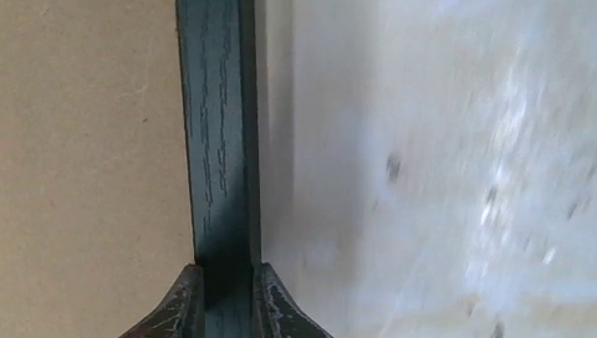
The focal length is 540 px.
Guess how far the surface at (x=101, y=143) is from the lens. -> The camera is 15.1 centimetres from the surface at (x=101, y=143).
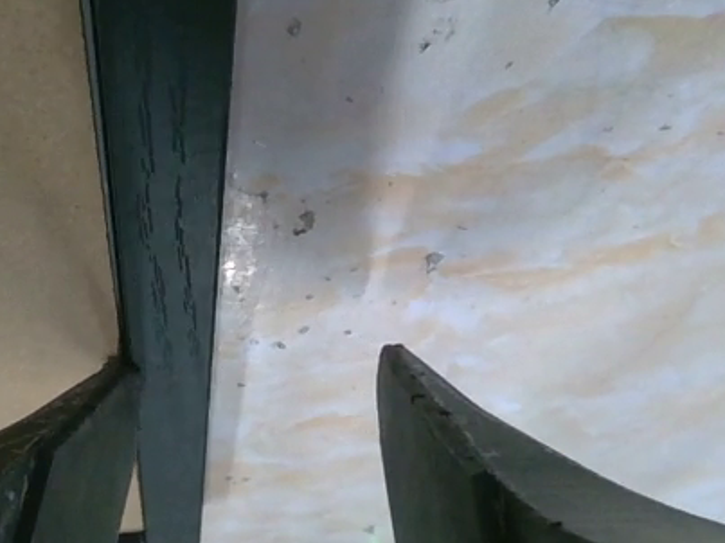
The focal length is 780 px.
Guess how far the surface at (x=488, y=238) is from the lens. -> The camera is 15.0 centimetres from the surface at (x=488, y=238).
